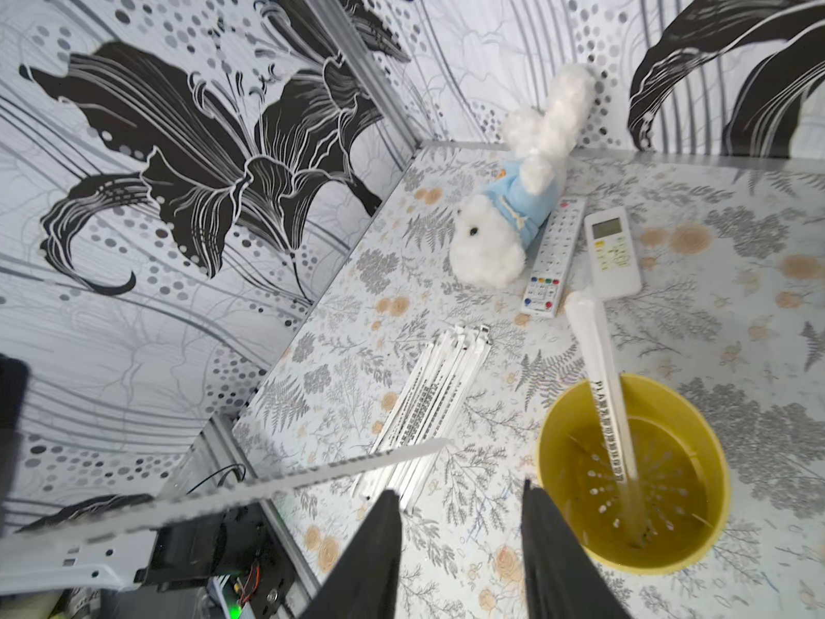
[request] From the camera's view, which way should the yellow cup not be slid if it is meant to get closer to the long remote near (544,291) sideways: left or right?
[reply] Right
[request] In the camera image, does the yellow cup fail to be on the gripper's left?
[reply] Yes
[request] Applying a synthetic depth-of-field filter focused right near the lens, which would lose more detail, the yellow cup or the long remote?
[reply] The long remote
[request] If a depth image from this camera shows near things brighter, would the soft toy appear darker than the yellow cup?
[reply] Yes
